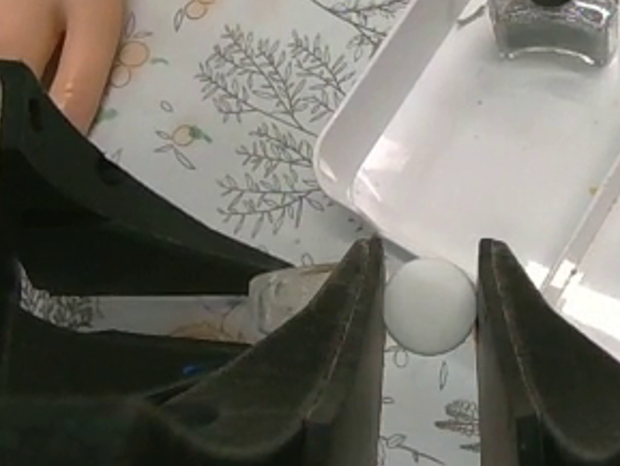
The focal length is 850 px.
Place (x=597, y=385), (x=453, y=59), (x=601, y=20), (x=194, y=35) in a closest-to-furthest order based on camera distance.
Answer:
1. (x=597, y=385)
2. (x=601, y=20)
3. (x=453, y=59)
4. (x=194, y=35)

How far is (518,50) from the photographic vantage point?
271 mm

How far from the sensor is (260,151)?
0.303 meters

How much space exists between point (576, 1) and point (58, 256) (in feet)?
0.534

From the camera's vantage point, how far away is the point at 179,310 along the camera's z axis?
11.74 inches

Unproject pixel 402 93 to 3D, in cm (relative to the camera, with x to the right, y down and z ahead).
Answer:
(3.1, -4.7, 28.2)

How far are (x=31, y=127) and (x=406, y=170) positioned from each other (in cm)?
12.7

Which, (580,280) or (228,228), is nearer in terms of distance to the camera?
(580,280)

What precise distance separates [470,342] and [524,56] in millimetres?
97

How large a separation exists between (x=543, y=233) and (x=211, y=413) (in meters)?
0.201

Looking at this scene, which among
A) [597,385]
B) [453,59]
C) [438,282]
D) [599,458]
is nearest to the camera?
[599,458]

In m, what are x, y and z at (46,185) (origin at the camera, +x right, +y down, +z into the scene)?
(-0.057, -0.011, 0.197)

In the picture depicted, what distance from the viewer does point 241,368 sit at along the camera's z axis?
0.093 meters

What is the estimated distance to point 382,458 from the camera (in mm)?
263

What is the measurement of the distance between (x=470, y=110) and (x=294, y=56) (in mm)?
70

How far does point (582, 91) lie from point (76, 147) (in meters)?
0.158

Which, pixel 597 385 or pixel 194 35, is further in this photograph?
pixel 194 35

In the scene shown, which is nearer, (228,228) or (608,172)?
(608,172)

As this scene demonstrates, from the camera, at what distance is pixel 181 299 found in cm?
29.9

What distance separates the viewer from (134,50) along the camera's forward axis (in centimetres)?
33.1

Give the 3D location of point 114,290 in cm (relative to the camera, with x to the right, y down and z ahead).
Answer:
(-5.6, 1.6, 26.0)

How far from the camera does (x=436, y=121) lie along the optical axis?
0.923 ft

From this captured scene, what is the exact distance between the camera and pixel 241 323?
289 mm
